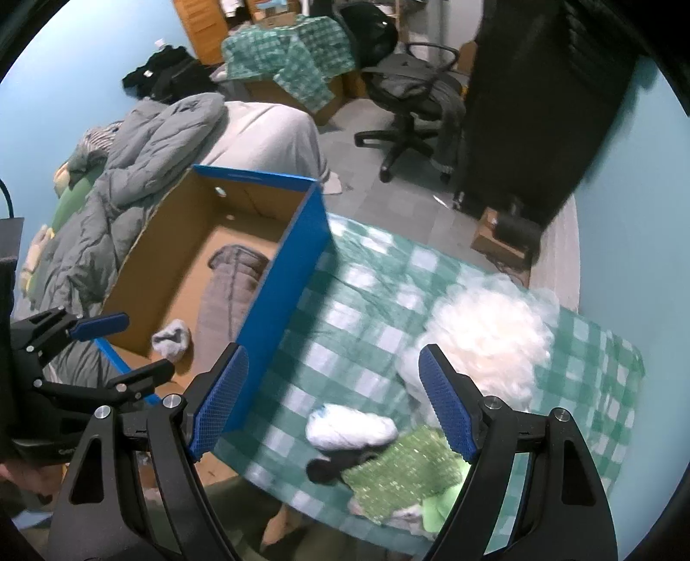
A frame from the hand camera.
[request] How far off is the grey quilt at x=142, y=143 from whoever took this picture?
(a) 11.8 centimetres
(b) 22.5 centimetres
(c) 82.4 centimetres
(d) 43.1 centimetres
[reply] c
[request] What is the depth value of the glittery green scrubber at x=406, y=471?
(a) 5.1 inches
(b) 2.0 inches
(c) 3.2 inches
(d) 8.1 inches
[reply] d
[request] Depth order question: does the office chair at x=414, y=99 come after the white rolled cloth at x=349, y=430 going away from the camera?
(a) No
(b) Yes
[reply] b
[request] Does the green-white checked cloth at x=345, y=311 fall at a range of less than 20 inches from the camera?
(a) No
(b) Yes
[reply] b
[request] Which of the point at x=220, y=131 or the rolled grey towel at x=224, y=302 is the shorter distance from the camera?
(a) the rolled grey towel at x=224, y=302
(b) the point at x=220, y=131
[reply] a
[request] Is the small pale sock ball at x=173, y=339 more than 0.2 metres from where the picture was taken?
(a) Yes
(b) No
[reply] a
